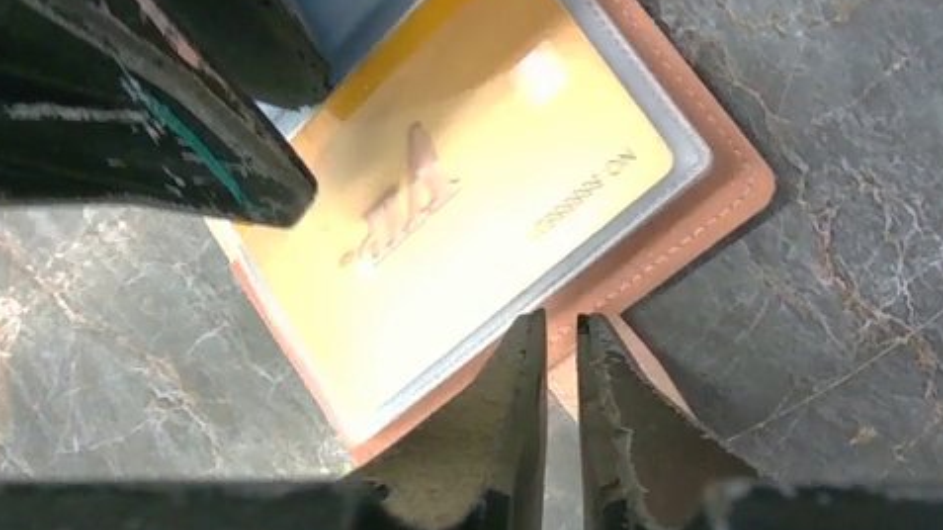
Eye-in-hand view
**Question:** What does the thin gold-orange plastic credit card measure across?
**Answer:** Approximately 53 mm

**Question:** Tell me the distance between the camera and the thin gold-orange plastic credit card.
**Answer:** Approximately 159 mm

